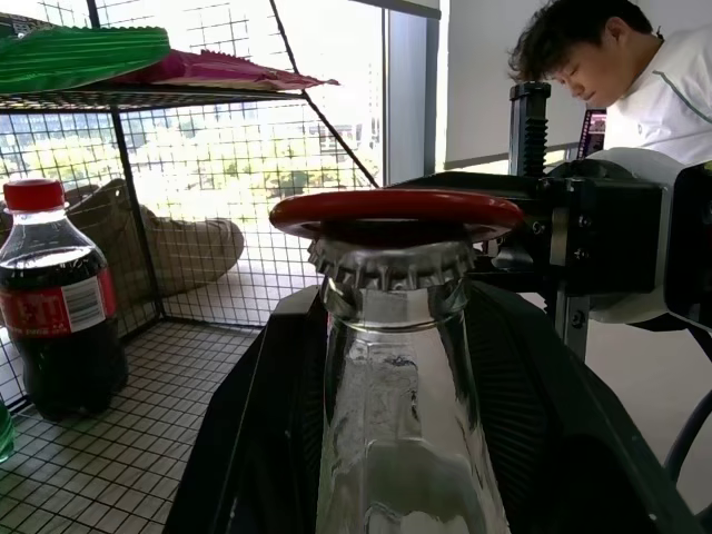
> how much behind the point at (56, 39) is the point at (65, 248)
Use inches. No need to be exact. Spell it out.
Five inches
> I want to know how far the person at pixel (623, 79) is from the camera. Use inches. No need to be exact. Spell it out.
Thirty-six inches
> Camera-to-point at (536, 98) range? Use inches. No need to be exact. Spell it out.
Seven inches
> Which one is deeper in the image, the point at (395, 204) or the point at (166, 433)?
The point at (166, 433)
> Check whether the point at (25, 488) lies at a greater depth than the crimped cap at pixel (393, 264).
Yes
